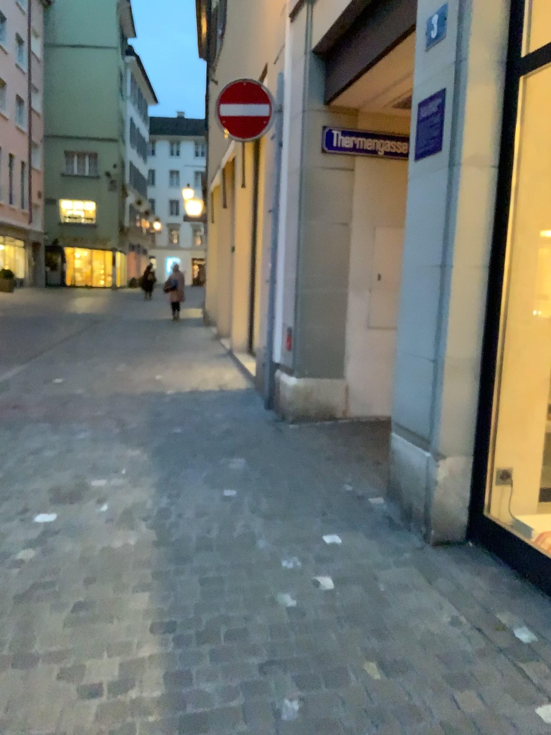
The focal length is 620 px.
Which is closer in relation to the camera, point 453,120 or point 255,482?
point 453,120

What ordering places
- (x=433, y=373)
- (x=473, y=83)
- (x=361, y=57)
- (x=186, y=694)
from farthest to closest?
(x=361, y=57) → (x=433, y=373) → (x=473, y=83) → (x=186, y=694)

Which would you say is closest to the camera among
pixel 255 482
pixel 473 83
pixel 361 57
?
pixel 473 83

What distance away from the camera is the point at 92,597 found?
242 cm

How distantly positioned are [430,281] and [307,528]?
4.53 feet

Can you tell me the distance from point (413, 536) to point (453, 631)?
2.70 feet

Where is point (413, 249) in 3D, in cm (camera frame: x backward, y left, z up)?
(-306, -69, 55)

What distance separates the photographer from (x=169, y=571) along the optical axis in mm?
2639

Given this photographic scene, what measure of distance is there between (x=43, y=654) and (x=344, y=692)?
3.29 feet

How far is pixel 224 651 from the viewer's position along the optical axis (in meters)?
2.09

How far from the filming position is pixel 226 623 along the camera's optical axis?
7.41 feet

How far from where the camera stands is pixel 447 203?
283cm

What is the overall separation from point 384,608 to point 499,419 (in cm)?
109

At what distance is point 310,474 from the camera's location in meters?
3.98

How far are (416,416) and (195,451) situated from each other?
1857mm

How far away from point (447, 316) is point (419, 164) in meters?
0.78

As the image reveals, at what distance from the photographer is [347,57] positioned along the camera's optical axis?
425cm

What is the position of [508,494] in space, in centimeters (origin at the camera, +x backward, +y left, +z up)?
(-297, -113, -65)

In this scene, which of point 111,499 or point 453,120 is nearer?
point 453,120

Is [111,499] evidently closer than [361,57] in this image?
Yes

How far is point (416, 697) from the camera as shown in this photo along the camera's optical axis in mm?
1873

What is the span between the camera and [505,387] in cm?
289

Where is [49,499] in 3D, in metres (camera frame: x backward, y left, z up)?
(-3.45, 1.27, -0.79)
